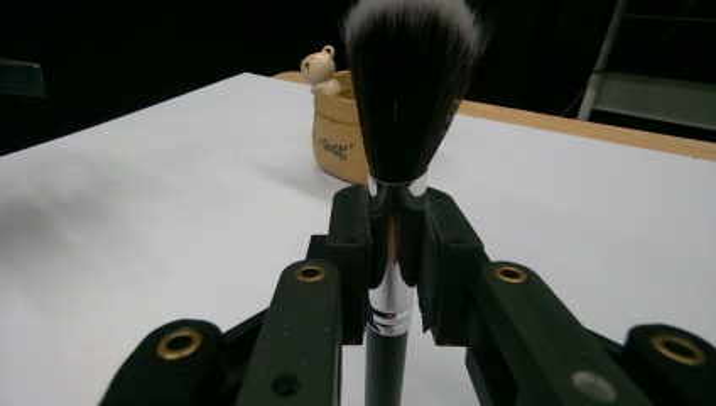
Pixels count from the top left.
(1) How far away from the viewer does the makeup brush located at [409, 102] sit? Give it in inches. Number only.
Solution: 2.5
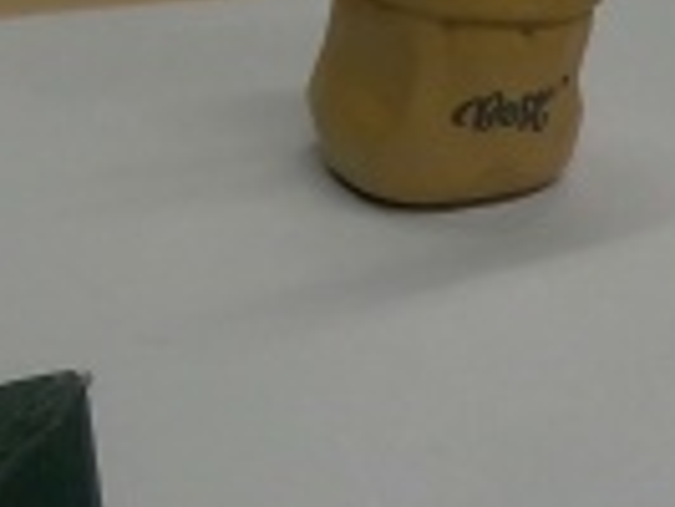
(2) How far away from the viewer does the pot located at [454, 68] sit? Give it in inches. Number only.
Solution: 12.1
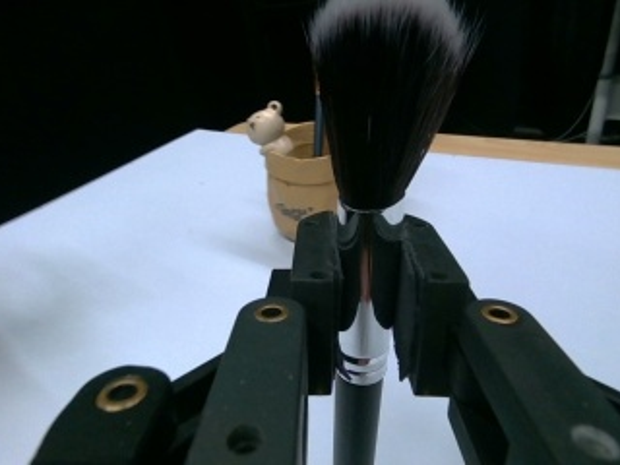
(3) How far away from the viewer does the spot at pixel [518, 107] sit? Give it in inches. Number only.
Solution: 61.3
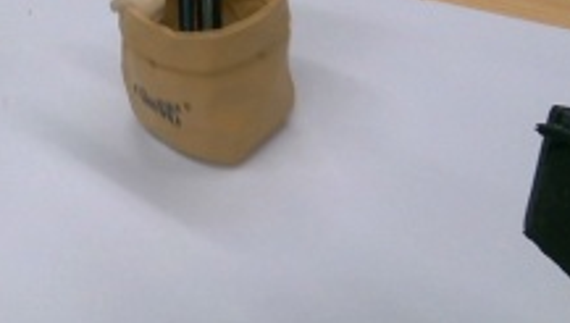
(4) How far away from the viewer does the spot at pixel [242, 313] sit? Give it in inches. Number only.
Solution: 8.7
